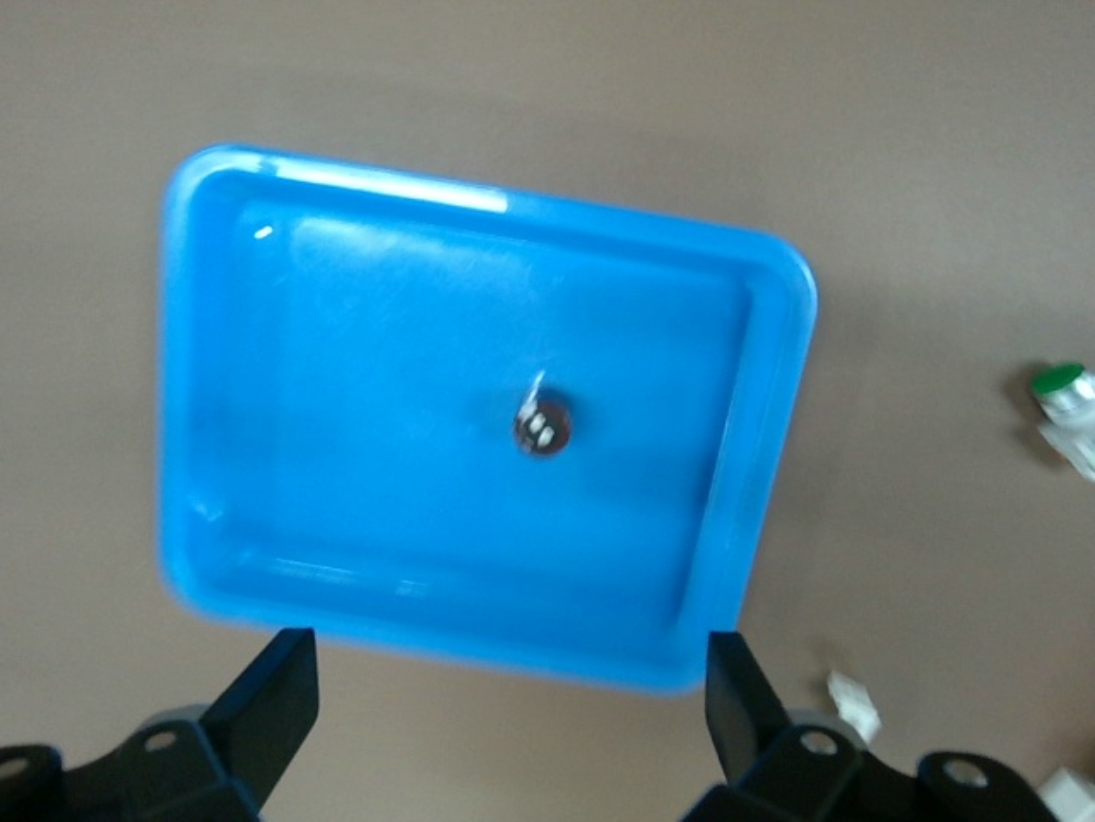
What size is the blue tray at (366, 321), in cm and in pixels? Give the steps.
Actual span ~ 33.4 cm
Opposite edges: (163, 370), (771, 475)
Span in pixels = sqrt((771 - 163)**2 + (475 - 370)**2) = 617 px
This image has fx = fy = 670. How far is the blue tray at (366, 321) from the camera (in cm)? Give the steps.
Depth = focal length * actual span / span in pixels = 670 * 33.4 / 617 = 36.3 cm
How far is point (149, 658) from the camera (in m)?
0.42
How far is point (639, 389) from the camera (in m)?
0.37
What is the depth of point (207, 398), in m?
0.37
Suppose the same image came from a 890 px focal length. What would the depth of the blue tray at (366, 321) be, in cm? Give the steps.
Depth = focal length * actual span / span in pixels = 890 * 33.4 / 617 = 48.2 cm
